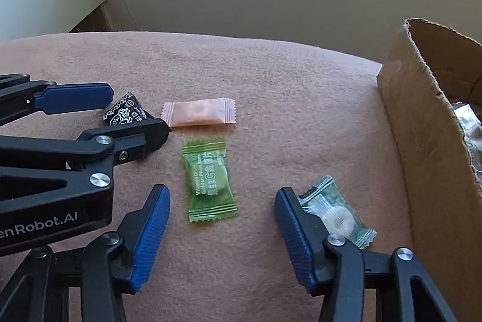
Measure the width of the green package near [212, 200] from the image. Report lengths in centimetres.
About 2.2 centimetres.

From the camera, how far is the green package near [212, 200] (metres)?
0.124 metres.

